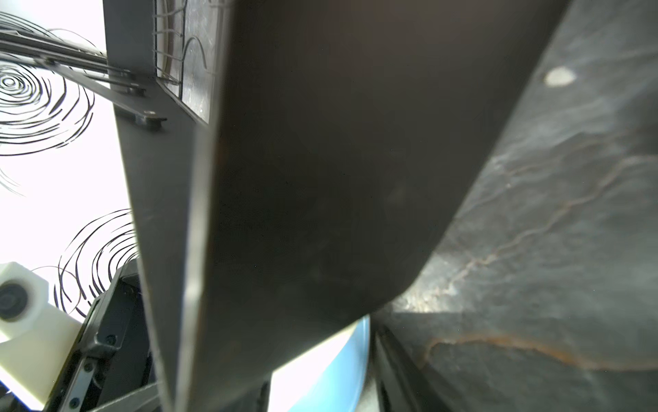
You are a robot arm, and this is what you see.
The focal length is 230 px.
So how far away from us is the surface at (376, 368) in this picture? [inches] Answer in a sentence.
The surface at (376, 368) sits 3.6 inches from the camera.

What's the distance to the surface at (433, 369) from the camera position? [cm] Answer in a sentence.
Seen from the camera, the surface at (433, 369) lies at a depth of 8.2 centimeters.

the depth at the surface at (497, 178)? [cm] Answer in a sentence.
The surface at (497, 178) is at a depth of 6.4 centimeters.

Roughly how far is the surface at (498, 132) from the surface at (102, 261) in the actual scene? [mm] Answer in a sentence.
The surface at (498, 132) and the surface at (102, 261) sit about 809 millimeters from each other.

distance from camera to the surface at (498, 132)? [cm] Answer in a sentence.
Seen from the camera, the surface at (498, 132) lies at a depth of 6.2 centimeters.

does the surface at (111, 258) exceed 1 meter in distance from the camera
No

